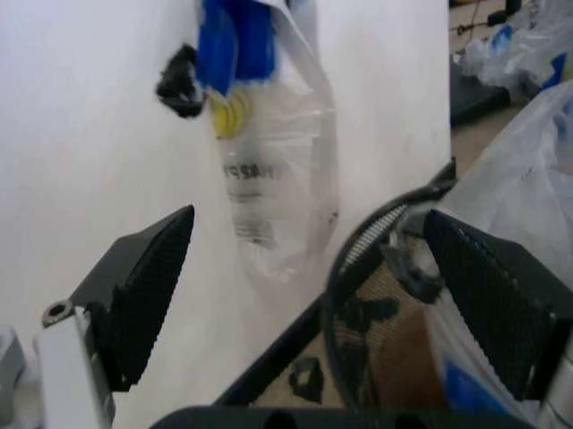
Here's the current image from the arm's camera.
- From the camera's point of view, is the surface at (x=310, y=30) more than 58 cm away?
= No
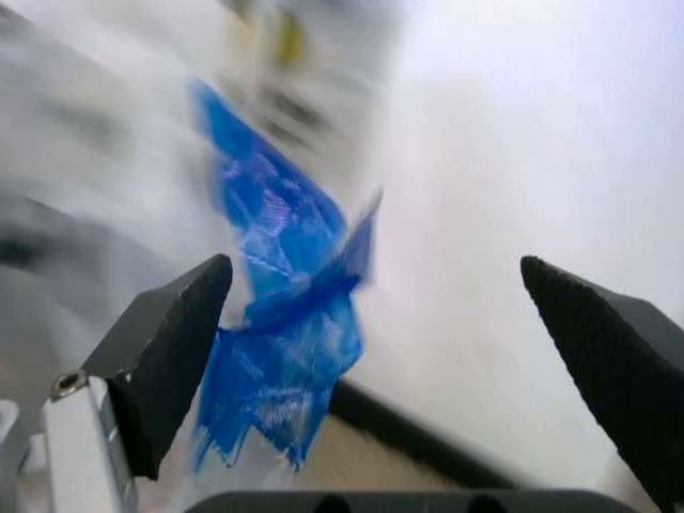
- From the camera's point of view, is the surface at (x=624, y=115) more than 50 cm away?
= No
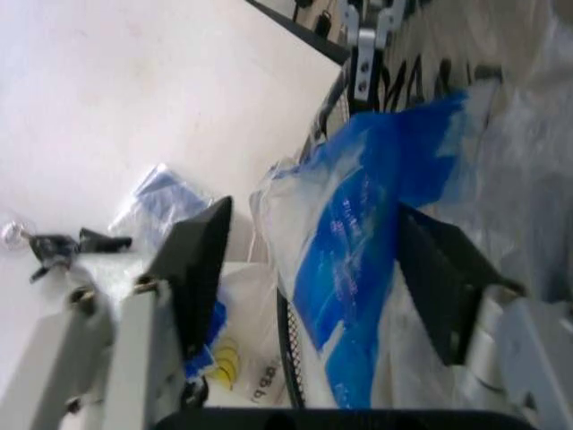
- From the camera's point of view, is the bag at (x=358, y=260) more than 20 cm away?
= No
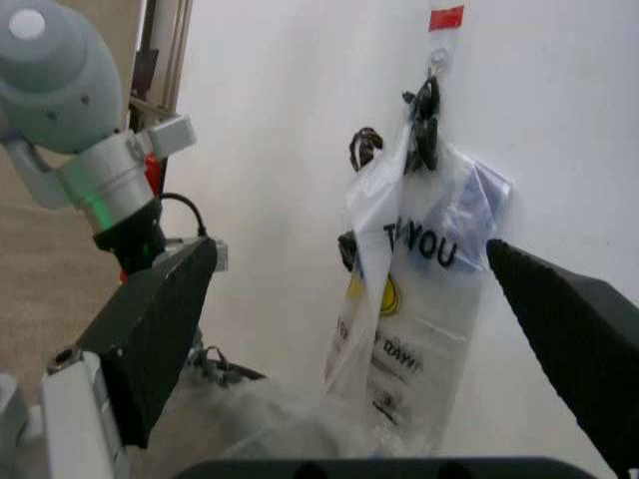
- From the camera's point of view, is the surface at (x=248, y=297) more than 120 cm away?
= No
